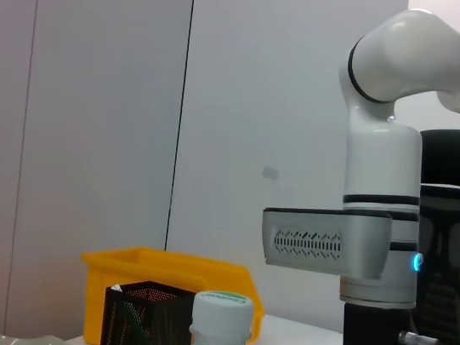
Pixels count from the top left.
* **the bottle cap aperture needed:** 3.0 centimeters.
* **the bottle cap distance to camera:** 25.9 centimeters.
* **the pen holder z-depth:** 52.1 centimeters.
